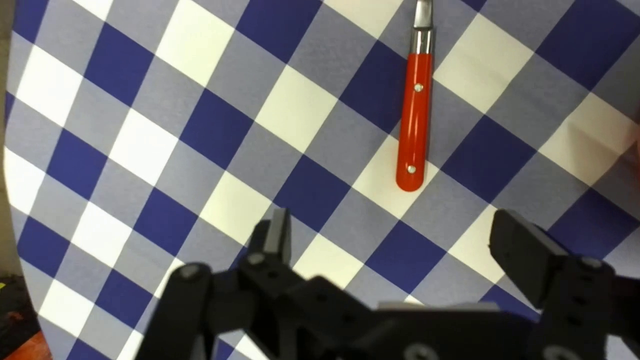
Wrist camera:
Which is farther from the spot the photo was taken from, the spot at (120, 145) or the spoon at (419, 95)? The spot at (120, 145)
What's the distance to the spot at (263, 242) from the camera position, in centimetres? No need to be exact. 13 centimetres
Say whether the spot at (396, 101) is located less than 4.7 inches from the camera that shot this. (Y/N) N
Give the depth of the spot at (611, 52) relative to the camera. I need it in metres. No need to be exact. 0.21 metres
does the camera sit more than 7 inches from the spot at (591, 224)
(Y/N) Y
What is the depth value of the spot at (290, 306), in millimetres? 93 millimetres
